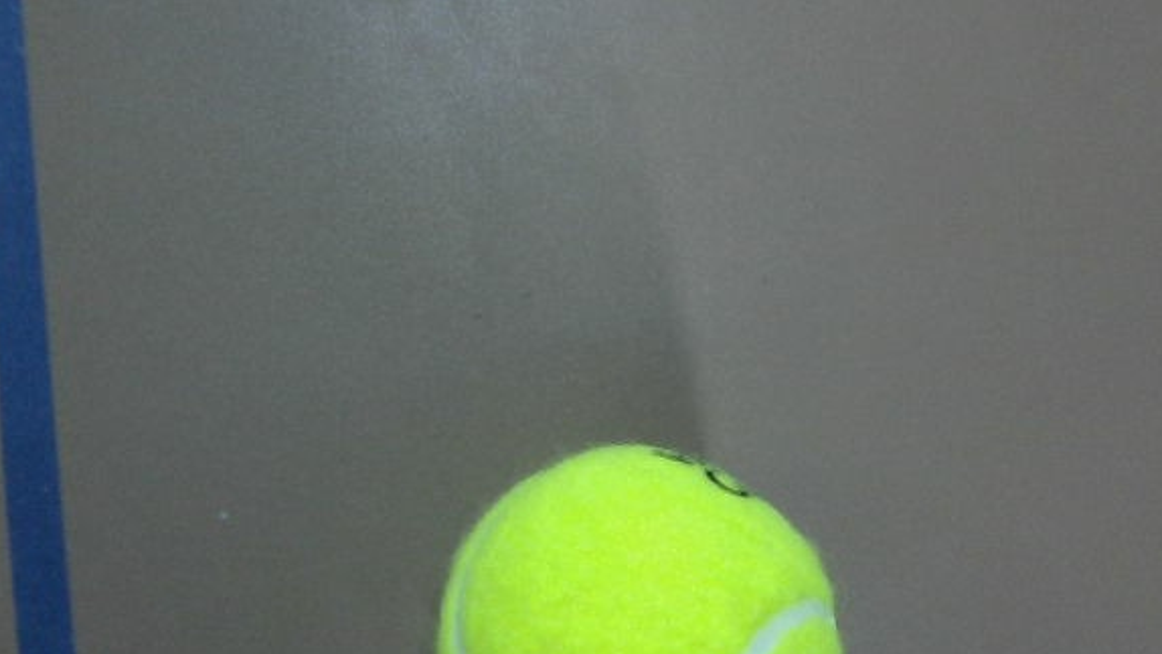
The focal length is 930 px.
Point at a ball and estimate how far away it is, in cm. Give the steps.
Location: (632, 600)
Edge pixels: (444, 593), (831, 593)
Size in the image = 831 - 444 = 387 px
Physical size ≈ 6.6 cm
Distance from the camera = focal length * physical size / size in the image = 930 * 6.6 / 387 = 15.9 cm
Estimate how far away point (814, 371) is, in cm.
21.2
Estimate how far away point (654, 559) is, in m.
0.149
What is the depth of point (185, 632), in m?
0.184
